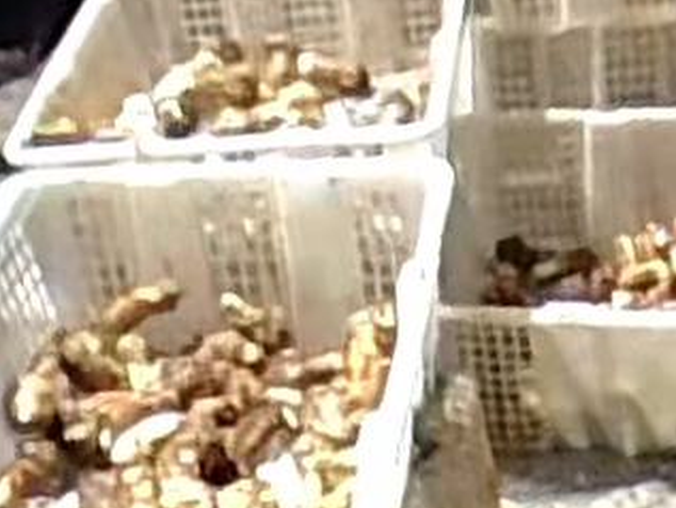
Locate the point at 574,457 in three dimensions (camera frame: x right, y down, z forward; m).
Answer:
(0.201, 0.173, 1.362)

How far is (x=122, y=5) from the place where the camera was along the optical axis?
5.111 ft

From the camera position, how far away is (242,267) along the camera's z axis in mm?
1269

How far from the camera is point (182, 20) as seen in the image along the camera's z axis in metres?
1.629

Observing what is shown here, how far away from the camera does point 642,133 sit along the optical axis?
1551 mm

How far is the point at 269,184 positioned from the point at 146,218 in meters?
0.101

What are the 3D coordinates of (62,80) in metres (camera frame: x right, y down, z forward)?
(-0.250, -0.157, 1.504)

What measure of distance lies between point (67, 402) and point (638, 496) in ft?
1.538

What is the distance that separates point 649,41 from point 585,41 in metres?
0.060

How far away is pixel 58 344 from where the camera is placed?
1256mm

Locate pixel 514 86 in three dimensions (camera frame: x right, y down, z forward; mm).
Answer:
(171, -161, 1567)

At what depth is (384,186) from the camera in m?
1.214

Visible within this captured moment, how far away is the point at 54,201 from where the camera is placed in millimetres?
1220

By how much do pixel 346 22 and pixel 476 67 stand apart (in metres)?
0.171

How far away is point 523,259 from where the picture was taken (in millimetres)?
1584

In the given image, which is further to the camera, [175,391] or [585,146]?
[585,146]

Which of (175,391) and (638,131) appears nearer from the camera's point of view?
(175,391)

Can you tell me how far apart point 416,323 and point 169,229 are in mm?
278

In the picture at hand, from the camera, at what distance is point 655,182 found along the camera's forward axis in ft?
5.144

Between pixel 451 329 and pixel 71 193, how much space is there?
1.006ft
